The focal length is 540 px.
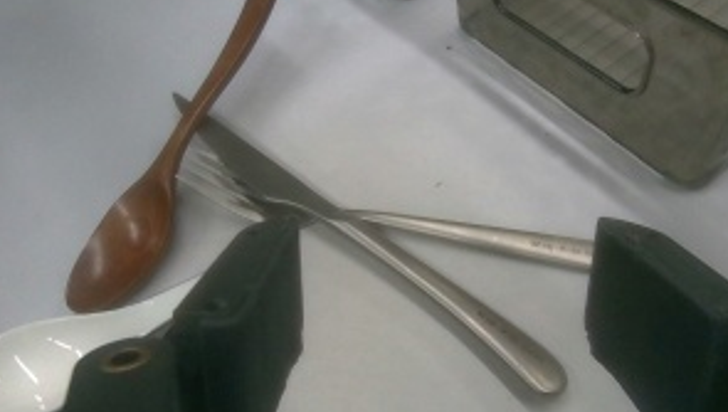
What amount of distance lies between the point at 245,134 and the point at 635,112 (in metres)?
0.183

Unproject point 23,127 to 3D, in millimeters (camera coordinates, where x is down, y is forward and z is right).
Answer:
(-46, 323, -197)

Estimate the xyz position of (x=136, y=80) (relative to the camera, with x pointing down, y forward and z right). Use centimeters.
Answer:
(-7.4, 32.3, -13.2)

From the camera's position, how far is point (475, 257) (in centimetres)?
21.5

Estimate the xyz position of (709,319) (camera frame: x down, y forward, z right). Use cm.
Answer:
(1.5, 6.7, 4.5)

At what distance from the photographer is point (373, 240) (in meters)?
0.220

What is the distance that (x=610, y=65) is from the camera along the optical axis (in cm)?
24.9

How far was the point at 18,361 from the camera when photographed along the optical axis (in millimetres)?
218

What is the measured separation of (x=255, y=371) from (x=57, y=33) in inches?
14.60

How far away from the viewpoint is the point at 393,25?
0.300 meters

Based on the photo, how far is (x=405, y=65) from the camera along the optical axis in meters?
0.282

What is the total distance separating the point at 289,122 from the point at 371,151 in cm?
5.0

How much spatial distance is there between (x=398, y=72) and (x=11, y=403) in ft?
0.725

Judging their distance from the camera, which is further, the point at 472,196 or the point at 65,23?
the point at 65,23

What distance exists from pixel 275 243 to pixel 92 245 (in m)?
0.183

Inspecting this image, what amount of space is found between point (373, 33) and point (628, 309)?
246 millimetres

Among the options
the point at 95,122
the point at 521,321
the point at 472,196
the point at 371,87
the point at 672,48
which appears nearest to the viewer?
the point at 672,48

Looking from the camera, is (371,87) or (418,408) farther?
(371,87)

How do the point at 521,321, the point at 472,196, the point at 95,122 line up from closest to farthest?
the point at 521,321, the point at 472,196, the point at 95,122

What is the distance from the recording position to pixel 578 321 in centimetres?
19.2

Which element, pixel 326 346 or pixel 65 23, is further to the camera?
pixel 65 23

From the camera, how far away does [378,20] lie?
305 mm

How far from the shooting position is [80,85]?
1.087ft
